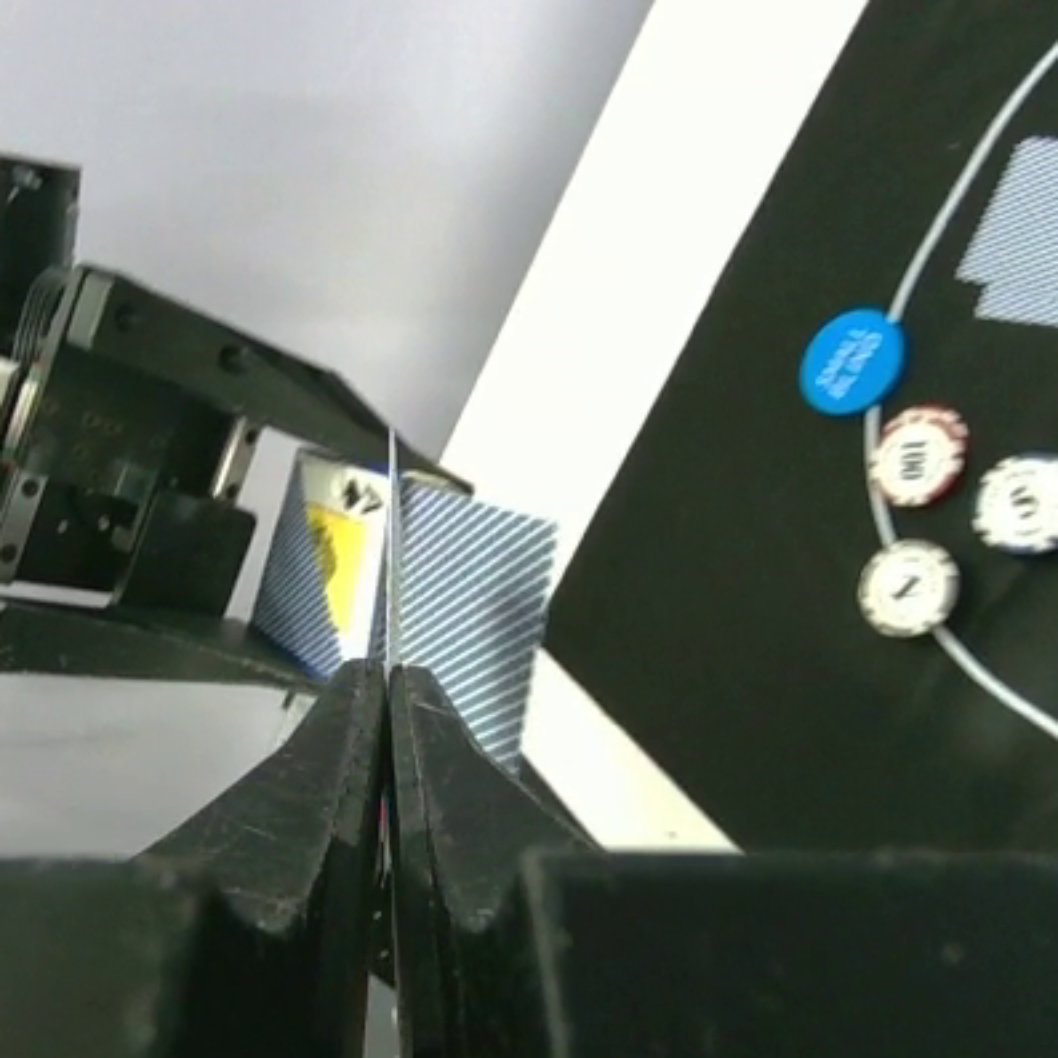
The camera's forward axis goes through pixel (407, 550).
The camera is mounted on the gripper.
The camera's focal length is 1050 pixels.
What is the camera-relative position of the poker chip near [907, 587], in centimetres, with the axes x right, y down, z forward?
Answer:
(20.7, 1.5, 43.2)
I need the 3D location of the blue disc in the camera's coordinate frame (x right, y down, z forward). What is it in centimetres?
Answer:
(20.8, -8.8, 48.8)
